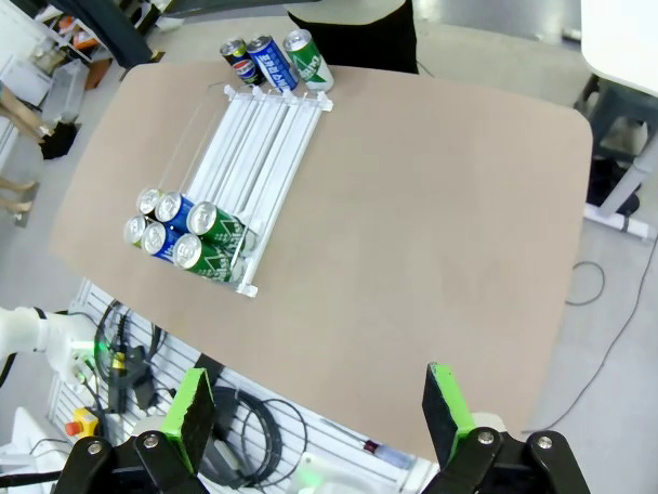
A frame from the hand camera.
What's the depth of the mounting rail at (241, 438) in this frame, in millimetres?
728 millimetres

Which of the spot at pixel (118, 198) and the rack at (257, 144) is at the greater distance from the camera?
the spot at pixel (118, 198)

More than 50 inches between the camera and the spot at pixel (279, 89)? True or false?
false

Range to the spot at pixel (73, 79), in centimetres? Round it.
252 centimetres

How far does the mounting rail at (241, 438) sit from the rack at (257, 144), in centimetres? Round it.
59 centimetres

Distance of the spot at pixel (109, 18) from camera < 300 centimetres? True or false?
true

